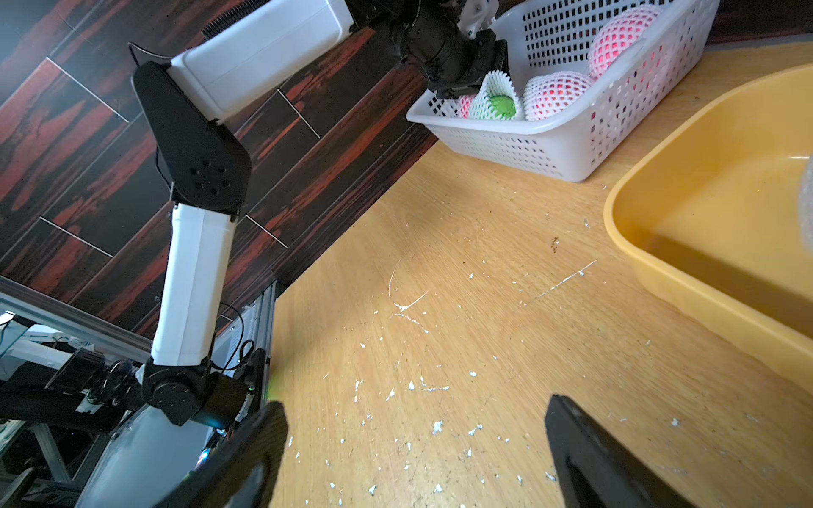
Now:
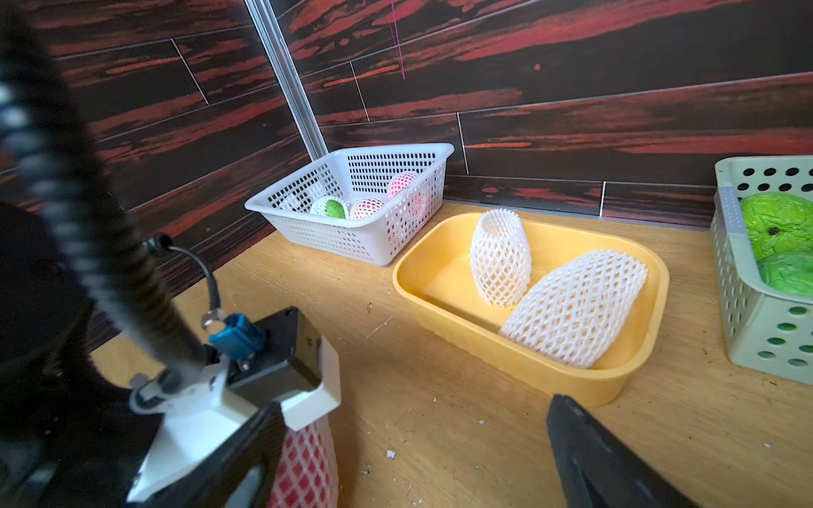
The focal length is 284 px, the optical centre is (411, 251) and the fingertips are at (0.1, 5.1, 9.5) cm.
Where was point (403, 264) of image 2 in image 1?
[624, 191]
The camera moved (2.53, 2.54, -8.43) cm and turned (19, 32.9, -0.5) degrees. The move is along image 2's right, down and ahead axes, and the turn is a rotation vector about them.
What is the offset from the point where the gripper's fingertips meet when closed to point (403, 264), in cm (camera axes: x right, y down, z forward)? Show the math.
Match in image 1: (624, 191)
Lens distortion: small, but non-square pixels can throw off triangulation
Depth ≈ 34.6 cm
Right of the camera = (x - centre x) * depth / focal length = (403 - 411) * 34.6 / 284 = -1.0 cm
Down from the camera = (y - centre y) * depth / focal length = (264 - 251) * 34.6 / 284 = 1.6 cm
Offset = (right, down, depth) - fingertips = (-1.0, 1.6, 34.6) - (0.1, 5.1, 9.5) = (-1.1, -3.5, 25.1) cm
Between the fingers? no
